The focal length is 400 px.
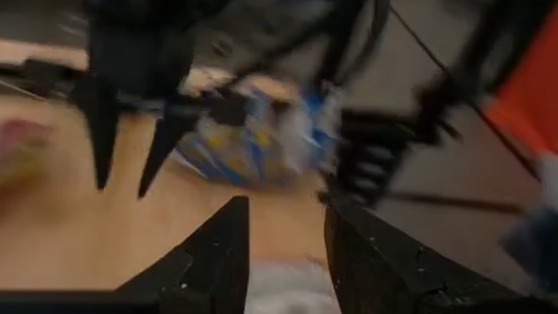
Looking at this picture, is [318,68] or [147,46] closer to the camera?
[147,46]

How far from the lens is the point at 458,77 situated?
0.74 m

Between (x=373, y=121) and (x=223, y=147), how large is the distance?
0.37 m

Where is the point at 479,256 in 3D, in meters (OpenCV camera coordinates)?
(0.934, 0.465, 1.936)

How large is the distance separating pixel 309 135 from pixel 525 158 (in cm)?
269.1

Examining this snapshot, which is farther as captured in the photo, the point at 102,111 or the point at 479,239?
the point at 479,239

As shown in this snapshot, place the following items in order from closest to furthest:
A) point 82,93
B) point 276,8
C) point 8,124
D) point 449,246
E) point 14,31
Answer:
point 82,93 < point 8,124 < point 449,246 < point 14,31 < point 276,8

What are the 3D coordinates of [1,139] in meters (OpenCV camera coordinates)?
(-0.330, -0.021, 0.453)

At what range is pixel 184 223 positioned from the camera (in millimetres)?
543

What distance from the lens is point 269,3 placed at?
3396mm

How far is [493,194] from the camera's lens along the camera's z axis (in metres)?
2.35

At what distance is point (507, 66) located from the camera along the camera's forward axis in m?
3.04

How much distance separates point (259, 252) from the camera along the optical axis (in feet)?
1.76

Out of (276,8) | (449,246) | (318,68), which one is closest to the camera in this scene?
(318,68)

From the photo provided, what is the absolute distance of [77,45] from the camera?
8.095 feet

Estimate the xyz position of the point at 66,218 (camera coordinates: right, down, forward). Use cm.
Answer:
(-27.4, 7.9, 50.0)

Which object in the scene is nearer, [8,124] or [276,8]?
[8,124]

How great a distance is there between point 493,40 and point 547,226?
31.65 inches

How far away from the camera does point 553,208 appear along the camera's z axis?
39.21 inches

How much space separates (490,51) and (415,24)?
3.92 metres

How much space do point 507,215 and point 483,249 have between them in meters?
0.38

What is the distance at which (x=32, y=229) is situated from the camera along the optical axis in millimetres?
475

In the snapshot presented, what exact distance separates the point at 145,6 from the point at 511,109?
10.762 ft
